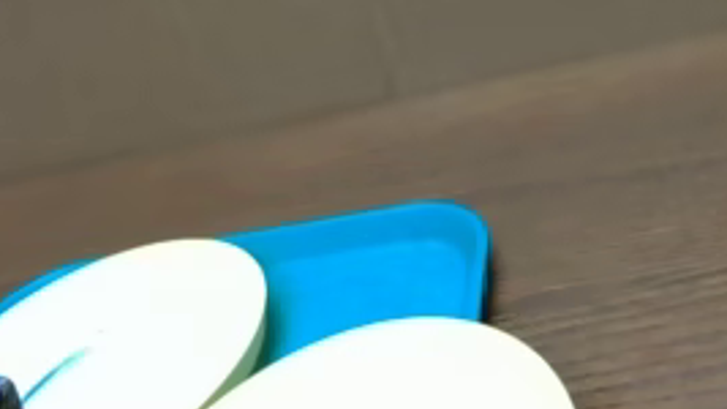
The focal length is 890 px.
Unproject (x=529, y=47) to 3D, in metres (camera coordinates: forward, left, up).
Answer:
(0.610, -0.118, 0.111)

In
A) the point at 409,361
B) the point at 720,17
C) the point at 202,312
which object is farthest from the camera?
the point at 720,17

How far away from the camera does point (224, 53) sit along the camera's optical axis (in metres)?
0.668

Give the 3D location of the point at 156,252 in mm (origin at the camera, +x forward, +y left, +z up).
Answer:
(512, 114, -25)

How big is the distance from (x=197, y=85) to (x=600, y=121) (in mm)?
319

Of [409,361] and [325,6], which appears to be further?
[325,6]

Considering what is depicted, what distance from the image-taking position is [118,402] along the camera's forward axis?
1.447ft

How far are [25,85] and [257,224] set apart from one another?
0.287m

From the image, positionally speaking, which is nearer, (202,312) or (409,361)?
(409,361)

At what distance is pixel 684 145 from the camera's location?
46.7 cm

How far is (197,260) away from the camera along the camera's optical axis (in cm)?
49.4

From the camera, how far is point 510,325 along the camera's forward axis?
39.3 cm

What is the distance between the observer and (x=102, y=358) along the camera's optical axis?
0.474m

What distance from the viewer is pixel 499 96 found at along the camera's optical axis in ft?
1.965

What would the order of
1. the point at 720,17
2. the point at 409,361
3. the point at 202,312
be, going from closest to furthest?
the point at 409,361
the point at 202,312
the point at 720,17

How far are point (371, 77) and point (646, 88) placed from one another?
0.677 feet

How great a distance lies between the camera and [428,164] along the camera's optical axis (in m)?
0.547

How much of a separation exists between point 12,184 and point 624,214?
531mm

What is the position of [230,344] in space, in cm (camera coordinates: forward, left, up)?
(43.2, 6.1, -6.4)

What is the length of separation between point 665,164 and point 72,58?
0.465 metres

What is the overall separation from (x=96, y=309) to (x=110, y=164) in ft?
0.799

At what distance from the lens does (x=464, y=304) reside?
0.406 metres
